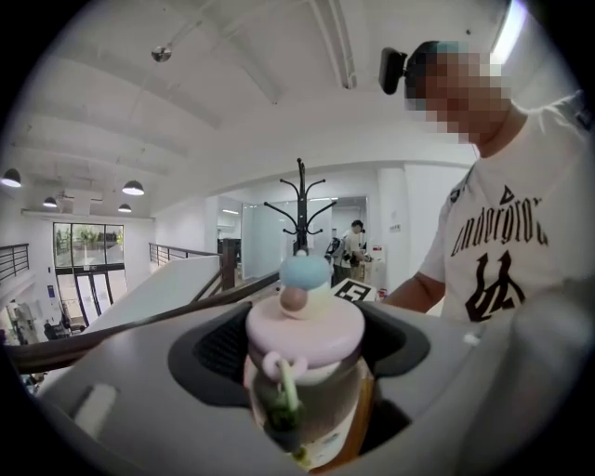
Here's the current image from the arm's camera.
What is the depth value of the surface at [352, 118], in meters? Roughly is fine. 1.43 meters
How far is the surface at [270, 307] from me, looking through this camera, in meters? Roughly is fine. 0.09 meters
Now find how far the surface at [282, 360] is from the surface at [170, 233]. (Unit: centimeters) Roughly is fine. 537 centimeters
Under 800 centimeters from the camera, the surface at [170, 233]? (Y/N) Y
